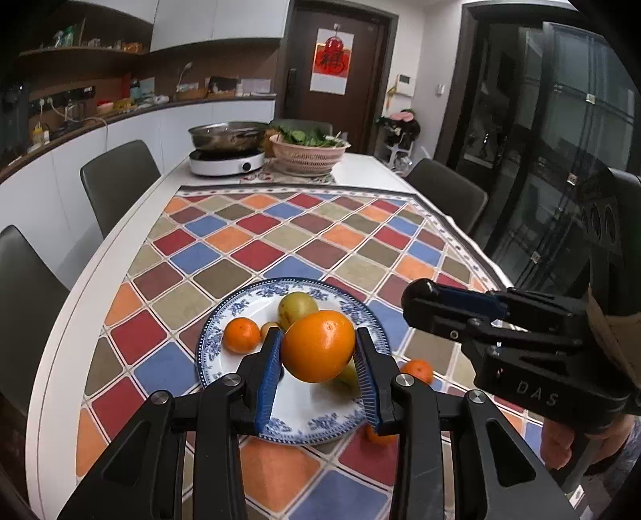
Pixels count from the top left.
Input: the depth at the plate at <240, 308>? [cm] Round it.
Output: Around 30 centimeters.
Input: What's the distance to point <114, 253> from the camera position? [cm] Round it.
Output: Around 35 centimeters.
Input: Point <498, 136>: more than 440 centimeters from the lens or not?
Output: No.
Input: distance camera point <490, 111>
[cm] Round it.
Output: Around 168 centimeters.
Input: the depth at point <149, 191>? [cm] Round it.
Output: Around 57 centimeters.
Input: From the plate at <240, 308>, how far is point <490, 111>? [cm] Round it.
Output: Around 290 centimeters.
